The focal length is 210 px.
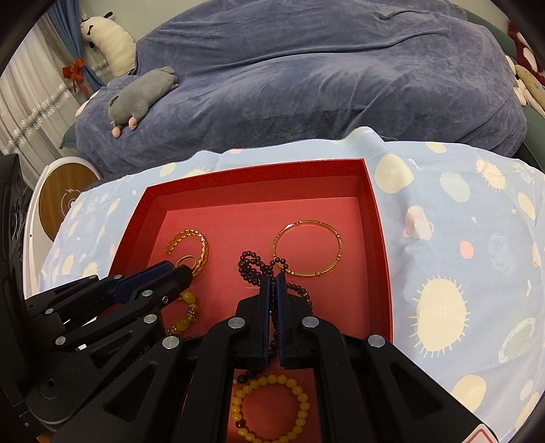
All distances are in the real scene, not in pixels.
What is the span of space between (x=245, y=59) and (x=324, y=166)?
0.995m

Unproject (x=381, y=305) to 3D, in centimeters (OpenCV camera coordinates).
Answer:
(6.7, 4.7, 11.4)

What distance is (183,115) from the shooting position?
66.2 centimetres

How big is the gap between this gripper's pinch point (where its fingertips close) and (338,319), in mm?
60

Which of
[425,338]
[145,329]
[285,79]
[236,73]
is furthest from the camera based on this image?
[236,73]

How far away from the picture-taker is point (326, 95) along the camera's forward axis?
54.0 cm

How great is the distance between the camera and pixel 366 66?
51.3 centimetres

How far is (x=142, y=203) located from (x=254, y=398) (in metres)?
0.229

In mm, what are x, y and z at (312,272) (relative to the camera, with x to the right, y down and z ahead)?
(32, 36, 171)

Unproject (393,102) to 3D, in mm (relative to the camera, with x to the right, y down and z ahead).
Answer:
(376, -400, 497)

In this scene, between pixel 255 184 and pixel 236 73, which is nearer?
pixel 255 184

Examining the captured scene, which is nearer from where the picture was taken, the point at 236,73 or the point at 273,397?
the point at 273,397

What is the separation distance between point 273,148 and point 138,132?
31.89 inches

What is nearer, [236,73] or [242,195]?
[242,195]

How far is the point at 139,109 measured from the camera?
694mm

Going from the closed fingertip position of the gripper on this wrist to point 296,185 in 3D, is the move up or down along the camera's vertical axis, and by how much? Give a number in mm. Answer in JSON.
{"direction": "up", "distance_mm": 78}

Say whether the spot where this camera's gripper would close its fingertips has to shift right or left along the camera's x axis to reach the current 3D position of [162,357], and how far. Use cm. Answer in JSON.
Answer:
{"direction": "left", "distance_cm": 3.9}

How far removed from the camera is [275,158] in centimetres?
26.0

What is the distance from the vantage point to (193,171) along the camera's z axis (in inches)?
11.09

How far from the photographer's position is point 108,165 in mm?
843

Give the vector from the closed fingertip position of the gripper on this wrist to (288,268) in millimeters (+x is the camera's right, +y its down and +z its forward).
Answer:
(12, -3, 48)

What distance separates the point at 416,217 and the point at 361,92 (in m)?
0.557

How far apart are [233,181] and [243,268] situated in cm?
10.0

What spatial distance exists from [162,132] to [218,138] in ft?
0.844

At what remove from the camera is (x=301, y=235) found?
7.53 inches

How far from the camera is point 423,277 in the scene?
0.132 meters

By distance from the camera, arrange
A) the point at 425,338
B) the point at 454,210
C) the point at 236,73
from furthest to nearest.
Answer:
the point at 236,73 → the point at 454,210 → the point at 425,338
